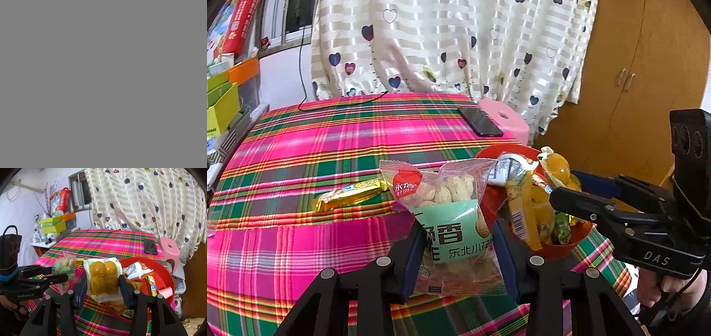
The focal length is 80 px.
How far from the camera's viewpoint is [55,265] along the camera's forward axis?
153 millimetres

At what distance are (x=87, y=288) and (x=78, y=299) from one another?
0.128 ft

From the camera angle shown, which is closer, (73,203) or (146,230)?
(146,230)

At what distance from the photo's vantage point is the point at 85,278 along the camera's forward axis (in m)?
0.11

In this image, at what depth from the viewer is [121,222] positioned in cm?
67.6

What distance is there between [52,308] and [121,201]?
71.6cm

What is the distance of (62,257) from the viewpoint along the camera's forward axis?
168 millimetres

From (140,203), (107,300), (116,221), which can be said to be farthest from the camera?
(116,221)

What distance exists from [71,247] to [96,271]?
44.1 centimetres

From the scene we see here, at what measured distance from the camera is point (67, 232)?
2.478 feet

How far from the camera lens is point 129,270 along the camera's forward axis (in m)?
0.24

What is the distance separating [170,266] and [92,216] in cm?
92.8

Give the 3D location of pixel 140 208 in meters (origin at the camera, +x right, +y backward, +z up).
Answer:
(0.323, -0.534, 0.409)

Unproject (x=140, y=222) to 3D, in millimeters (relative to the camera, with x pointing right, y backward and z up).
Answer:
(327, -599, 290)

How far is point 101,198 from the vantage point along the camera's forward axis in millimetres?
612

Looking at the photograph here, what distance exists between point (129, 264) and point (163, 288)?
158 millimetres

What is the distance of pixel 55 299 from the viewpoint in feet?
0.21

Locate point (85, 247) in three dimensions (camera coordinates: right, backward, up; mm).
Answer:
(-110, -473, 52)

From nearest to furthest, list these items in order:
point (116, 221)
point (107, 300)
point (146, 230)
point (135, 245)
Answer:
point (107, 300) < point (135, 245) < point (146, 230) < point (116, 221)

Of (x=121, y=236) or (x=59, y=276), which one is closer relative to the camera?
(x=59, y=276)

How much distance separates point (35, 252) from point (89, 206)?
3.591 feet

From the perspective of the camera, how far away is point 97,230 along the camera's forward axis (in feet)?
2.29
